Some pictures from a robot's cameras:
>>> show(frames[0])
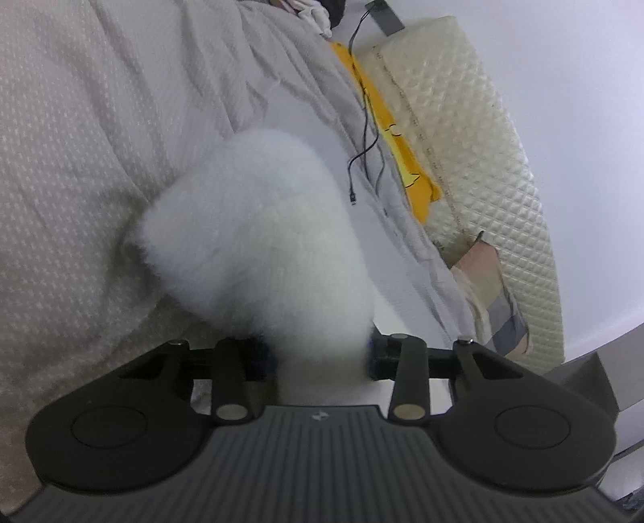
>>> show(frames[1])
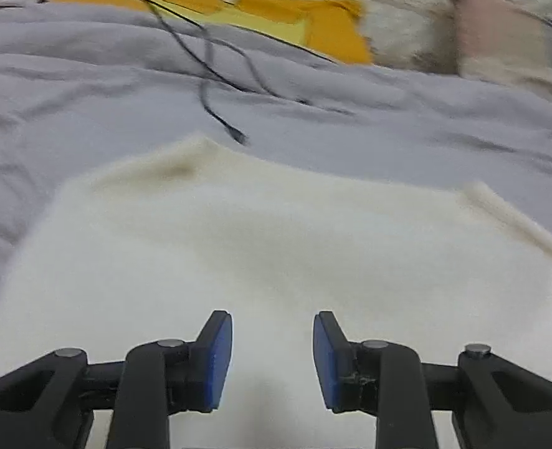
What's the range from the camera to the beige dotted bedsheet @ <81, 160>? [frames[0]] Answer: I'd estimate 13.8 cm.
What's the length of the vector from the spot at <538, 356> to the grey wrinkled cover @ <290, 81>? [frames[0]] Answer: The distance is about 169.5 cm.
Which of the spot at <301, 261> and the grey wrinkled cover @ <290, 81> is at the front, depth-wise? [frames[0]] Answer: The nearer one is the spot at <301, 261>.
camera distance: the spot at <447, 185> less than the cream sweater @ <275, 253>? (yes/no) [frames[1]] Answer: No
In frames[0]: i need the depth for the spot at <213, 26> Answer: Roughly 29.9 cm.
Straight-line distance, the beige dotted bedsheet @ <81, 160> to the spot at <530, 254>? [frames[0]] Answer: I'd say 144.0 cm.
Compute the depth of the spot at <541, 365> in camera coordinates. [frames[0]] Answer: The spot at <541, 365> sits about 126.8 cm away.
